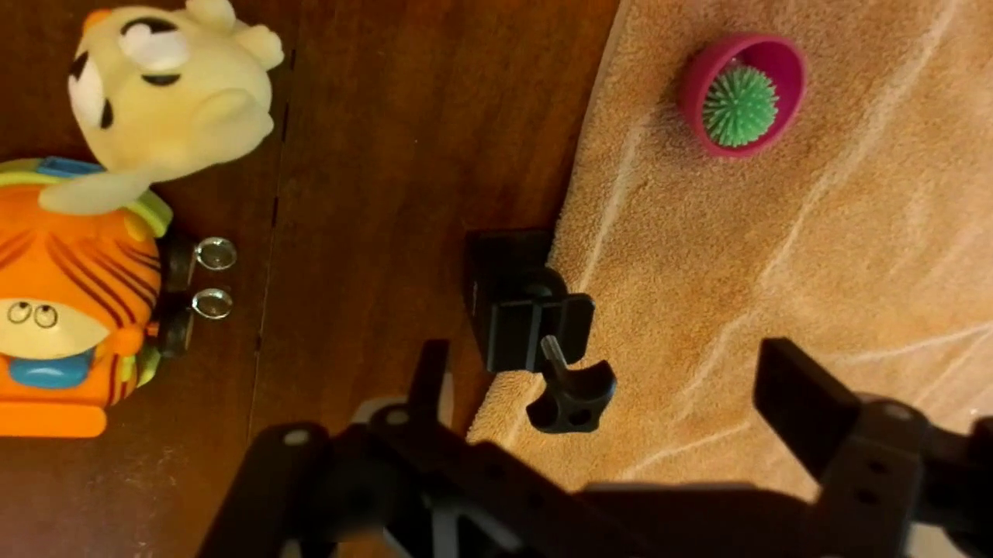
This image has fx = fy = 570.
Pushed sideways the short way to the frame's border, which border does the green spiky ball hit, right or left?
right
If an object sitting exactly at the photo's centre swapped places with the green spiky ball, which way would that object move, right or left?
right
